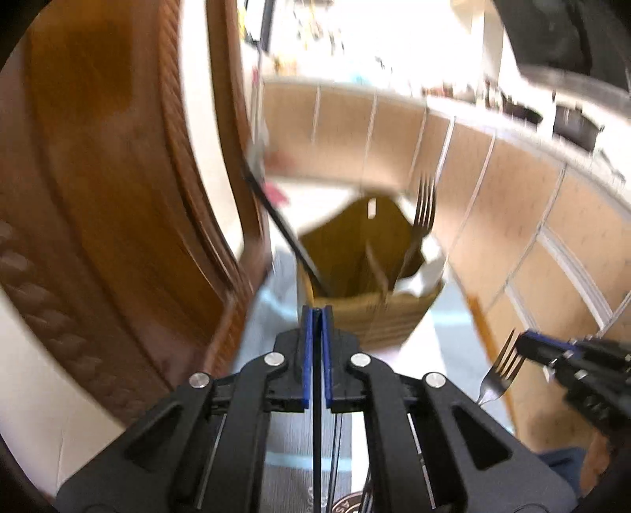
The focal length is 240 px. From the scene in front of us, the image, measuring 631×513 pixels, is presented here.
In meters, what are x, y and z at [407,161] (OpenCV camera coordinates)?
(0.671, -0.653, 1.609)

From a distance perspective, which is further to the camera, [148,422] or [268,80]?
[268,80]

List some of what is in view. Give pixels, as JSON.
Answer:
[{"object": "fork", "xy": [500, 369]}, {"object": "thin black chopstick", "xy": [316, 434]}]

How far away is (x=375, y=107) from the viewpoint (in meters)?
1.384

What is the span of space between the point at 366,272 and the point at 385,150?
5.179ft

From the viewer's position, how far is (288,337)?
0.089 meters

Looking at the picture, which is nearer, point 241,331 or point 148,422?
point 148,422

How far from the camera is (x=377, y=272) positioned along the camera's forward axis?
22.9 cm

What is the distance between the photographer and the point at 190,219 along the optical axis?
148 mm

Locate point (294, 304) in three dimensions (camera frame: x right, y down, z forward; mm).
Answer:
(-31, 77, 346)

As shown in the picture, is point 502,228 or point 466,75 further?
point 466,75

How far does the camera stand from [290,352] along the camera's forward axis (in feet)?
0.265

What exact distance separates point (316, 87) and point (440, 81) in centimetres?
87.1

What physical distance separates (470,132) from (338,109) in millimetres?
866

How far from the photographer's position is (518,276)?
0.624 m

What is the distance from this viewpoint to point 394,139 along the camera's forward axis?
1.518 metres

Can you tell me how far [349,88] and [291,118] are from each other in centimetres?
44.0

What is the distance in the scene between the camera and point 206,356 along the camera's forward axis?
16.3 cm
